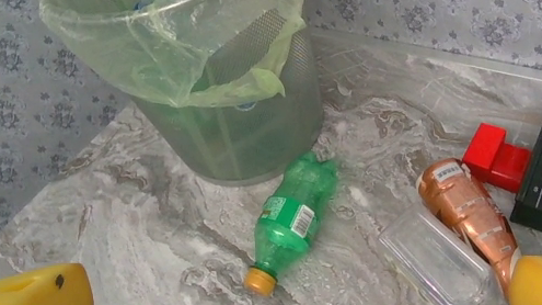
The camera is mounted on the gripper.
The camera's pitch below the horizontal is 49°.
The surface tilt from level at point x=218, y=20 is 45°.
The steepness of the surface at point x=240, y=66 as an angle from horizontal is 80°.
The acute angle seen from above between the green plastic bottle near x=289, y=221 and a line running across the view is 63°.
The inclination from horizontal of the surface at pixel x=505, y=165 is 7°.
